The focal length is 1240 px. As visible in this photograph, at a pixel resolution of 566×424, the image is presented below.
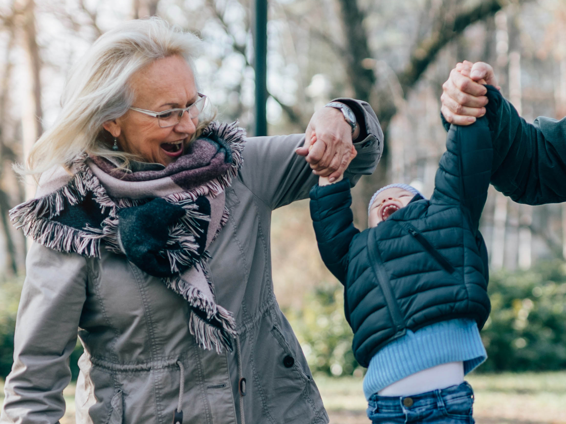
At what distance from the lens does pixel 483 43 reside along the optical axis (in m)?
31.5

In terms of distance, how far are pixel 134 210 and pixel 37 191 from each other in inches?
11.3

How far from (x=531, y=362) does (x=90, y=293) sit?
43.1 ft

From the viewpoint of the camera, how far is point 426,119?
40.5 meters

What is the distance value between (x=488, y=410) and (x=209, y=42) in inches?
537

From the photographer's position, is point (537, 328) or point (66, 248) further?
point (537, 328)

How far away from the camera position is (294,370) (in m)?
3.20

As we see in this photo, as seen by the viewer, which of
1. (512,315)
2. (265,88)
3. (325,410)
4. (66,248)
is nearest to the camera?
(66,248)

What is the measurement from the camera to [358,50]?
17.2 metres

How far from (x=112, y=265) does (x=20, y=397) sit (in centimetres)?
38

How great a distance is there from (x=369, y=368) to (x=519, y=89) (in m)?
33.0

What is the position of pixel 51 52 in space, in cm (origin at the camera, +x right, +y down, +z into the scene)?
(-575, -395, 3221)

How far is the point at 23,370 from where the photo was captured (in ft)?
9.82

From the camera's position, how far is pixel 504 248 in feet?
157

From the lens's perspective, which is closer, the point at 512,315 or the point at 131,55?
the point at 131,55

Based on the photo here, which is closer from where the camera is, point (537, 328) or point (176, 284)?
point (176, 284)

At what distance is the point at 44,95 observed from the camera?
84.2 feet

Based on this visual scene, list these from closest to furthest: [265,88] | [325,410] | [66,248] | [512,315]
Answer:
[66,248] → [325,410] → [265,88] → [512,315]

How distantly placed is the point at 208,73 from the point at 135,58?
23.7 meters

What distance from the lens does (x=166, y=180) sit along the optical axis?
305 cm

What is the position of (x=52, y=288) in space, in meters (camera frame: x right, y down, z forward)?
(-0.54, 0.18, 2.98)

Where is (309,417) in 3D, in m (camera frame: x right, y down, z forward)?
(0.07, 0.53, 3.21)

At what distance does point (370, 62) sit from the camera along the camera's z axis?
17248 mm
